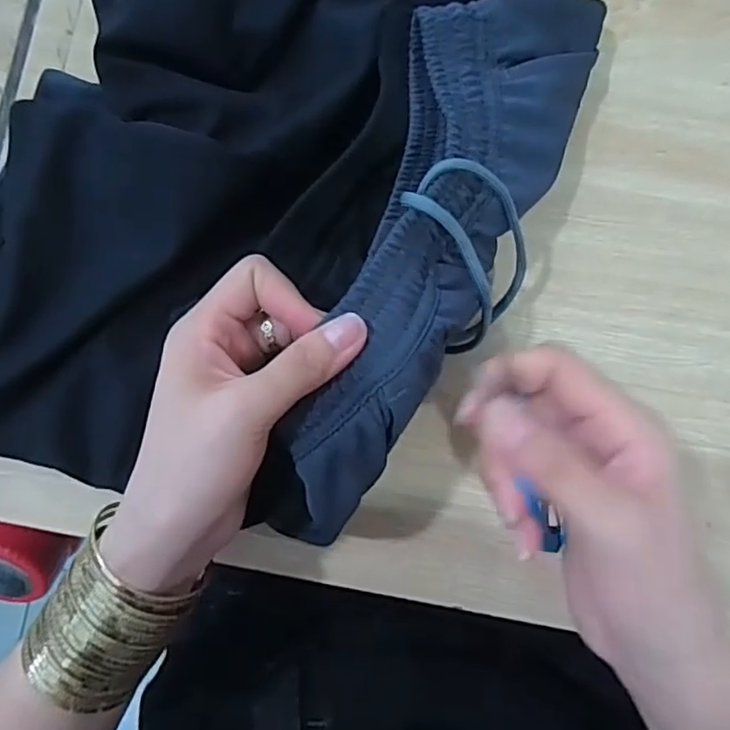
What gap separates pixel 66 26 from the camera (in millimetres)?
342

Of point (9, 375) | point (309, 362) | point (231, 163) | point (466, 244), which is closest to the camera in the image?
point (309, 362)

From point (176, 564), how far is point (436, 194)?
0.601 feet

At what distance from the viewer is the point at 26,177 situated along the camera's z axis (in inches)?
12.37

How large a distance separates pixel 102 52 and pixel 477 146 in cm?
19.5

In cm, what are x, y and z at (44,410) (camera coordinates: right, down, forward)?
(-17.3, 2.3, 32.3)

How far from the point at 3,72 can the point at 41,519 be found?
269 mm

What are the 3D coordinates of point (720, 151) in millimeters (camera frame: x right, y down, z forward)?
(207, -126, 346)

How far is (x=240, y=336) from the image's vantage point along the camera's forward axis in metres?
0.245

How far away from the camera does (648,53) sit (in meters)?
0.348

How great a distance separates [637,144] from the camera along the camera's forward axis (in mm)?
348

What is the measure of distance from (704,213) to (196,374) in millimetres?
300

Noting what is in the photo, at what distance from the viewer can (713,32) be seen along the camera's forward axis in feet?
1.144

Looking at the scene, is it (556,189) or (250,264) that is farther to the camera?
(556,189)

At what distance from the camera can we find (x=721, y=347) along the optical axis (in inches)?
13.69

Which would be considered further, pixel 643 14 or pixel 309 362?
pixel 643 14

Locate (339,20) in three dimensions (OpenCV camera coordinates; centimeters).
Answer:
(-1.5, -19.4, 31.6)

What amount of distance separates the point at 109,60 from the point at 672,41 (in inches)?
12.81

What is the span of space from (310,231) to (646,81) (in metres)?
0.228

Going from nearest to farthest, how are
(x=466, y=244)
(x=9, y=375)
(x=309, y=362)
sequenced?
(x=309, y=362) → (x=466, y=244) → (x=9, y=375)

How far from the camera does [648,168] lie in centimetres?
34.8

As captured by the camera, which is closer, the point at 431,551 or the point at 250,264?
the point at 250,264

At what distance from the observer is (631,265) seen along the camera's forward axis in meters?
0.345
